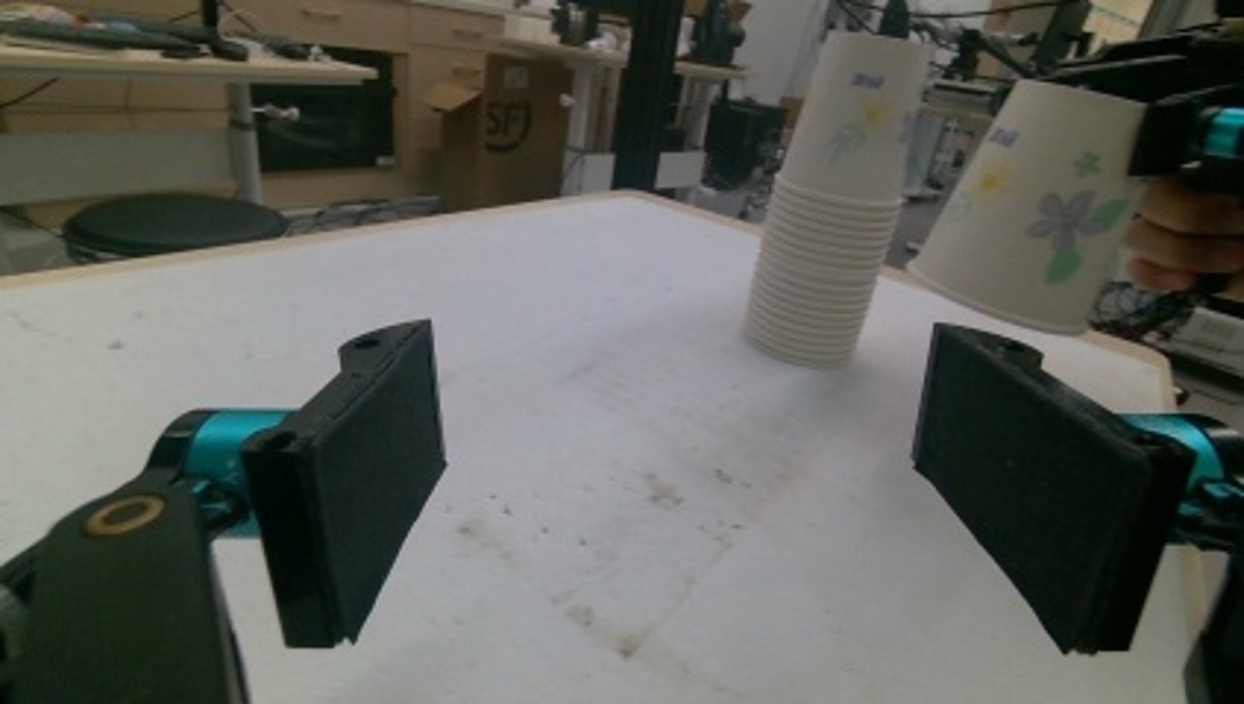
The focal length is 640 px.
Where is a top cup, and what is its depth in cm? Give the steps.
Position in the image: (843, 162)
Endpoints: (805, 104), (911, 127)
Span in the image = √((911 − 805)² + (127 − 104)²) = 108 px
Real span ≈ 5.5 cm
Distance from the camera = focal length × real span / span in the image = 640 × 5.5 / 108 = 32.6 cm
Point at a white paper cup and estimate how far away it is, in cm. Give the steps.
Position in the image: (1022, 247)
Endpoints: (991, 314), (1084, 92)
Span in the image = √((1084 − 991)² + (314 − 92)²) = 241 px
Real span ≈ 8.0 cm
Distance from the camera = focal length × real span / span in the image = 640 × 8.0 / 241 = 21.2 cm
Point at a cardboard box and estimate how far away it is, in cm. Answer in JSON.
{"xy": [503, 121], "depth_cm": 251.1}
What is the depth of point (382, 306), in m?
0.372
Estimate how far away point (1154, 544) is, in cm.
6.4
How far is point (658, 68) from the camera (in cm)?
141.8
